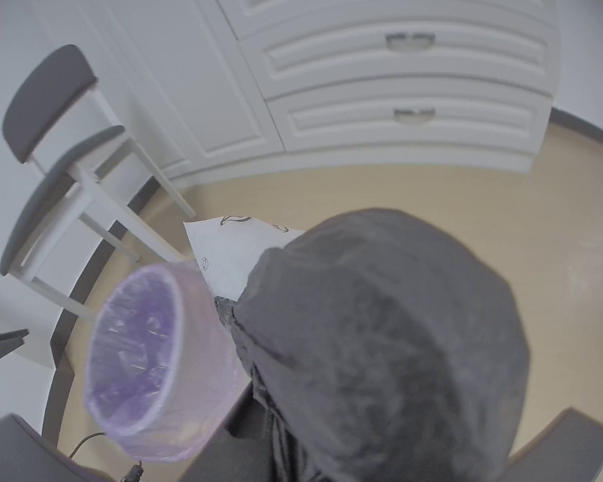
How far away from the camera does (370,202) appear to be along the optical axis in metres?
0.530

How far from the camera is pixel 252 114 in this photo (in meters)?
0.568

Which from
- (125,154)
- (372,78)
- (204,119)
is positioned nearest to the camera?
(372,78)

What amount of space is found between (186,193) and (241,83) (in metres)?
0.634

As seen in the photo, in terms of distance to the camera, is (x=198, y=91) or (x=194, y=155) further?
(x=194, y=155)

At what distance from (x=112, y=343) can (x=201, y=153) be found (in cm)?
74.6

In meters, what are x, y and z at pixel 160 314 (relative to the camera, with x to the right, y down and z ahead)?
(-0.220, 0.113, 0.261)

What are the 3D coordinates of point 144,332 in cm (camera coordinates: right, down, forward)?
(-26.9, 15.5, 26.7)

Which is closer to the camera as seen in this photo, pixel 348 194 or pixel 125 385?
pixel 125 385

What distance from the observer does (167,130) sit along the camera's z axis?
659 millimetres

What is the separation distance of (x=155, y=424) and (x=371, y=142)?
0.734m

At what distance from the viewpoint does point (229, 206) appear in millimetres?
717

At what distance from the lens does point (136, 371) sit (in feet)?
0.793

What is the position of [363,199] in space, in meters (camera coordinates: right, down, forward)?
(0.170, -0.113, 0.542)

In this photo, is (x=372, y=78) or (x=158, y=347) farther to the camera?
(x=372, y=78)

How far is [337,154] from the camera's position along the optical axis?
638mm

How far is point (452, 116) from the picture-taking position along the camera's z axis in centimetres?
40.8

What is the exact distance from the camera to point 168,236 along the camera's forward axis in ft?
2.410

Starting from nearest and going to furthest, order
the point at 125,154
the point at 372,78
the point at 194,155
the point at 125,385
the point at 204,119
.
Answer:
the point at 125,385
the point at 372,78
the point at 125,154
the point at 204,119
the point at 194,155

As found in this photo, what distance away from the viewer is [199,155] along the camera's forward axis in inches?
29.59

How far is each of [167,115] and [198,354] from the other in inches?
32.79

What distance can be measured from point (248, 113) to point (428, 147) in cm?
55.0

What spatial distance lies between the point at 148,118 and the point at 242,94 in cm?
45.8
